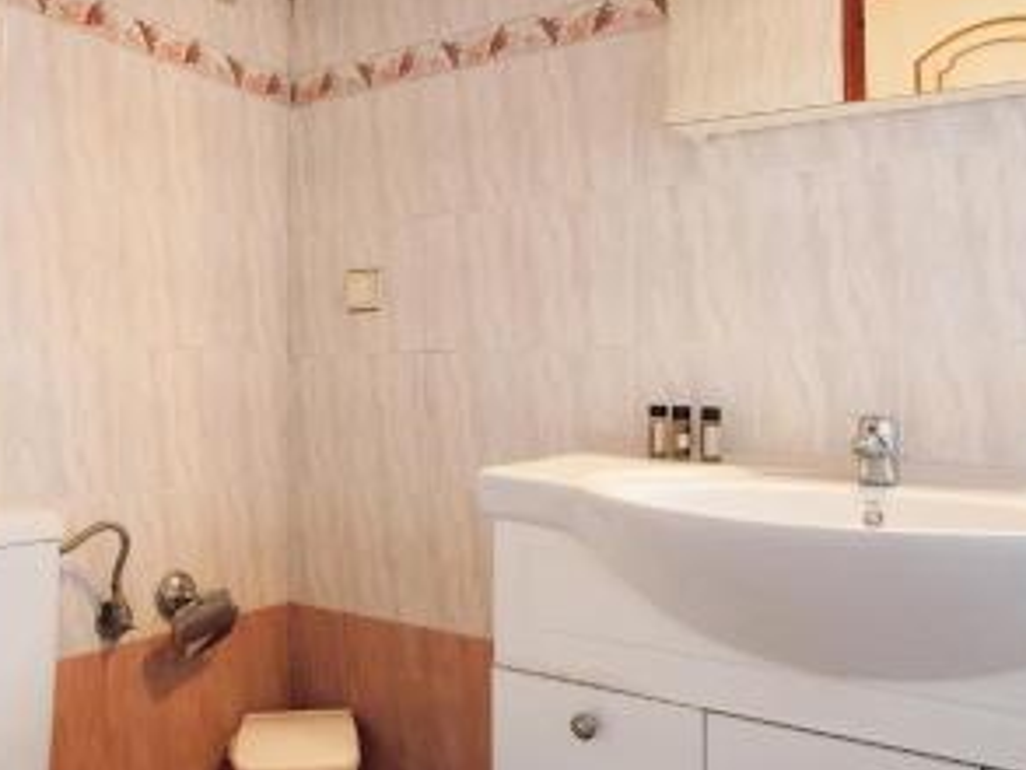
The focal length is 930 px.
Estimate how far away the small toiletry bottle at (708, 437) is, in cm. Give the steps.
Endpoints: (711, 404), (709, 462)
True size ≈ 8.5 cm
Size in pixels = √((711 − 709)² + (462 − 404)²) = 58 px
Depth = focal length × true size / size in pixels = 930 × 8.5 / 58 = 136.3 cm
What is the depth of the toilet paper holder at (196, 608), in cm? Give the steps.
Endpoints: (171, 570), (215, 645)
True size ≈ 15.6 cm
Size in pixels = √((215 − 171)² + (645 − 570)²) = 87 px
Depth = focal length × true size / size in pixels = 930 × 15.6 / 87 = 166.8 cm
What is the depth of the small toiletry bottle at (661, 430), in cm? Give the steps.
Endpoints: (659, 402), (659, 459)
True size ≈ 8.5 cm
Size in pixels = 459 − 402 = 57 px
Depth = focal length × true size / size in pixels = 930 × 8.5 / 57 = 138.7 cm
